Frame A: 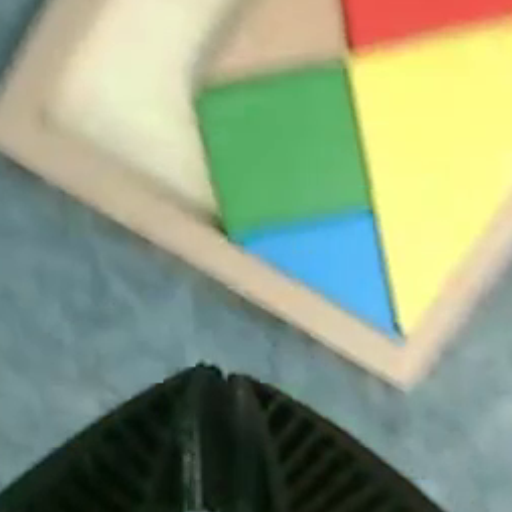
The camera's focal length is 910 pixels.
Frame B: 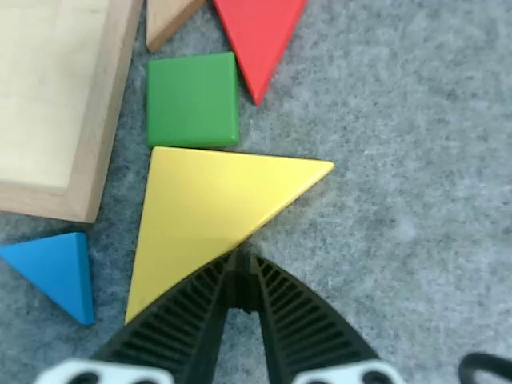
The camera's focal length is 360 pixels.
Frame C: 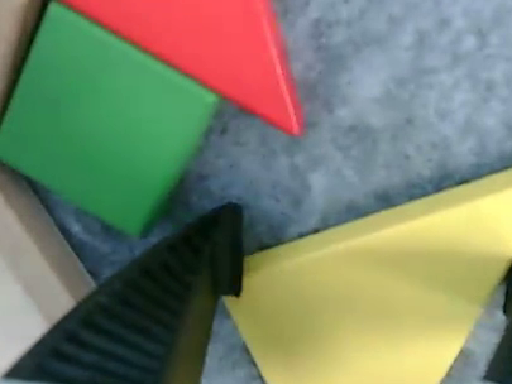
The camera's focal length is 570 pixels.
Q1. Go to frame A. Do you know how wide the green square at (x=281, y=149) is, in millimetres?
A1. About 34mm across.

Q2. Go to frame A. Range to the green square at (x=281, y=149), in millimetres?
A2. About 209mm.

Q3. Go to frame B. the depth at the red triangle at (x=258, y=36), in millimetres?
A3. It's roughly 141mm from the lens.

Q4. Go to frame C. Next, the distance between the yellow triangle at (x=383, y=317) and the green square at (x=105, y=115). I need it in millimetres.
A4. ~66mm

